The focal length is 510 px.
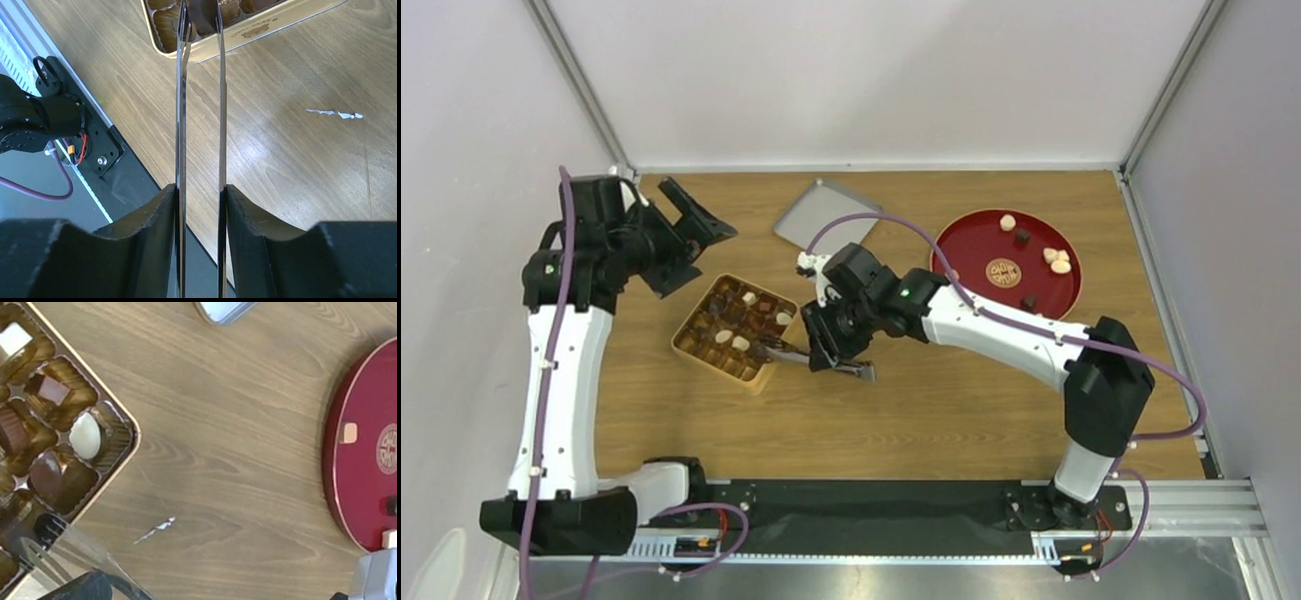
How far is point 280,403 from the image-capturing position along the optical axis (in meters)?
0.567

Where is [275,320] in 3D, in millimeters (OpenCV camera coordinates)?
(83, -138, 551)

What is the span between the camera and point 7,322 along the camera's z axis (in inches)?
14.35

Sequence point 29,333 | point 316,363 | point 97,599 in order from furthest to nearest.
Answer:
point 316,363
point 29,333
point 97,599

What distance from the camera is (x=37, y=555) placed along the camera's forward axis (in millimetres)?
363

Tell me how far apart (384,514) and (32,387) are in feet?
1.690

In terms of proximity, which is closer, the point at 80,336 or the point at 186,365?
the point at 80,336

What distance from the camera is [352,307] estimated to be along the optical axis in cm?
62.3

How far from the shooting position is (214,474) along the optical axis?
52.2 centimetres

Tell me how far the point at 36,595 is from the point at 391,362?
20.59 inches

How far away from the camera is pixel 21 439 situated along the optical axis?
0.383 meters

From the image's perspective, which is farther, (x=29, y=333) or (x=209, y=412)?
(x=209, y=412)

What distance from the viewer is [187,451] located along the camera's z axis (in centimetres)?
50.0

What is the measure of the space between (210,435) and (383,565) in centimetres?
29.0

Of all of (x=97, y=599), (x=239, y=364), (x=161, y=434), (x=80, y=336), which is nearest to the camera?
(x=97, y=599)

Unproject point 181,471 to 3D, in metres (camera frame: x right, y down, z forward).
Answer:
(-0.016, 0.021, 0.498)

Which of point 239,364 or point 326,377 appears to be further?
point 326,377

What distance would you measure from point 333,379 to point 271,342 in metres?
0.110

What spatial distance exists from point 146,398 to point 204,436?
73mm

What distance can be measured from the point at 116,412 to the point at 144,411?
0.242 ft

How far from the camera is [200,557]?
0.520 m

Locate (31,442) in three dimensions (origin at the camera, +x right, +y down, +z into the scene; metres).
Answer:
(-0.121, -0.005, 0.388)

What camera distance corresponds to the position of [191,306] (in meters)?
0.490
